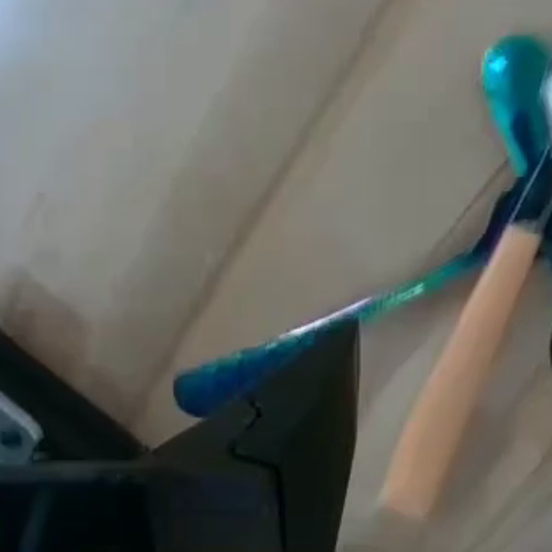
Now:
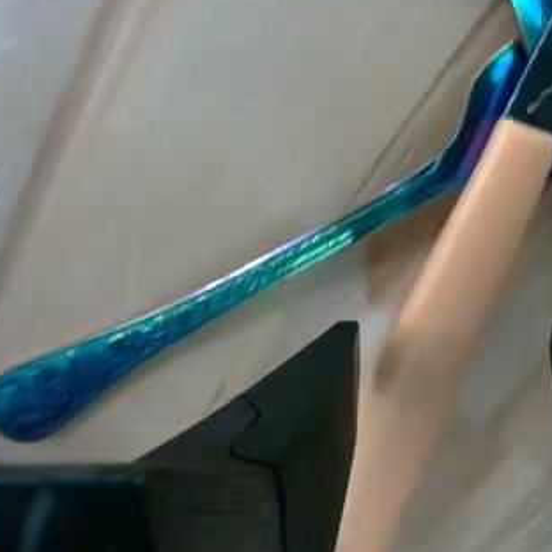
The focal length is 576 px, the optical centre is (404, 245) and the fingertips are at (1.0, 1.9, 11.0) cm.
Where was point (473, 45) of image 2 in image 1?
[492, 184]
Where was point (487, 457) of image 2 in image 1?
[501, 444]
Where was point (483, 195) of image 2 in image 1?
[498, 266]
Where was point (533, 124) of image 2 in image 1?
[526, 228]
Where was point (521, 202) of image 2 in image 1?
[519, 271]
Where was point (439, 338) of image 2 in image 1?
[469, 359]
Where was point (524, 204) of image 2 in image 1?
[521, 272]
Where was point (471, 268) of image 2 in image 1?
[490, 309]
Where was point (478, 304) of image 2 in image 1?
[494, 331]
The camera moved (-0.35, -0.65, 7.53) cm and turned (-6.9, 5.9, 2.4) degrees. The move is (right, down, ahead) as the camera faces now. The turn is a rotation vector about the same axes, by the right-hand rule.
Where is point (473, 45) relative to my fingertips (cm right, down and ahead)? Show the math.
In image 1: (492, 184)
Lens distortion: small
With the camera's turn undone = (492, 184) rotated by (6.9, -5.9, -2.4) degrees = (429, 111)
Disparity in y = 111 − 45 = 66 px
Pixels from centre = 111 − 245 = -134 px
Depth = (focal length × move down − pixels from centre × move ahead) ÷ disparity = (576 × (-0.65) − (-134) × 7.53) ÷ 66 = (-374.4 − (-1009.02)) ÷ 66 = 634.62 ÷ 66 = 9.6 cm
Right of the camera = (x − centre x) × depth ÷ focal length = (473 − 404) × 9.6 ÷ 576 = 1.1 cm
Down from the camera = (y − centre y) × depth ÷ focal length = (45 − 245) × 9.6 ÷ 576 = -3.3 cm
From the fingertips = (right, down, depth) − fingertips = (1.1, -3.3, 9.6) − (1.0, 1.9, 11.0) = (0.1, -5.2, -1.4) cm
Between the fingers? no
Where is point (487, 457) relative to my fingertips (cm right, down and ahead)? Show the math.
In image 1: (501, 444)
Lens distortion: small
With the camera's turn undone = (501, 444) rotated by (6.9, -5.9, -2.4) degrees = (445, 364)
Disparity in y = 364 − 457 = -93 px
Pixels from centre = 364 − 245 = 119 px
Depth = (focal length × move down − pixels from centre × move ahead) ÷ disparity = (576 × (-0.65) − 119 × 7.53) ÷ (-93) = (-374.4 − 896.07) ÷ (-93) = -1270.47 ÷ (-93) = 13.7 cm
Right of the camera = (x − centre x) × depth ÷ focal length = (487 − 404) × 13.7 ÷ 576 = 2.0 cm
Down from the camera = (y − centre y) × depth ÷ focal length = (457 − 245) × 13.7 ÷ 576 = 5.0 cm
From the fingertips = (right, down, depth) − fingertips = (2.0, 5.0, 13.7) − (1.0, 1.9, 11.0) = (1.0, 3.1, 2.7) cm
Between the fingers? no
